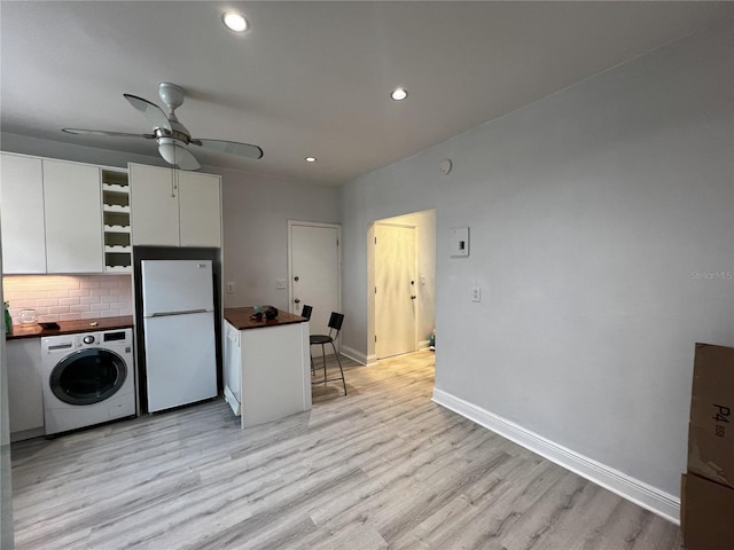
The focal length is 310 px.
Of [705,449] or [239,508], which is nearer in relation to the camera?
[705,449]

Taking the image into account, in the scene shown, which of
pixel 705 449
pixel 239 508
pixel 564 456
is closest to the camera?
pixel 705 449

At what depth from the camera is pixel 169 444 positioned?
2.48 m

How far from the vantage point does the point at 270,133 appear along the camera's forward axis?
2.76 m

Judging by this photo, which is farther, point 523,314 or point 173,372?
point 173,372

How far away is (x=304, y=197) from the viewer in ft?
14.3

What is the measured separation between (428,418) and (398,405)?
14.4 inches

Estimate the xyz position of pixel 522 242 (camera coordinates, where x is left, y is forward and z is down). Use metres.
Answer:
(-1.20, 2.41, -0.25)

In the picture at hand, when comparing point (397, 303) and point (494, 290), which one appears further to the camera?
point (397, 303)

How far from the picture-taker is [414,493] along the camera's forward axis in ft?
6.37

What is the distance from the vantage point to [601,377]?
2008mm

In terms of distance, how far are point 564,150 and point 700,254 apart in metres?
0.99

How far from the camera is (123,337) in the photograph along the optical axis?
2770 millimetres

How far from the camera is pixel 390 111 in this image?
2.41 meters

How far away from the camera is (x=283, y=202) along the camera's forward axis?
4.20 m

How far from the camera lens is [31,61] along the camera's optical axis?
1.77m

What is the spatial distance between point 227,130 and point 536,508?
3521 mm

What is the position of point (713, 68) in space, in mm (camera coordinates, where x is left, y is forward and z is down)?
(-1765, 1581, -1053)

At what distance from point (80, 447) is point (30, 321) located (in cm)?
130

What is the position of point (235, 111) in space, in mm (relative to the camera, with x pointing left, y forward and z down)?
(1001, 2369, -1246)

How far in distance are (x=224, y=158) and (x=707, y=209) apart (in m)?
3.93

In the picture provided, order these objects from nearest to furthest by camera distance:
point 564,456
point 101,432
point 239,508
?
point 239,508, point 564,456, point 101,432

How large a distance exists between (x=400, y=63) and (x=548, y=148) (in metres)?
1.22
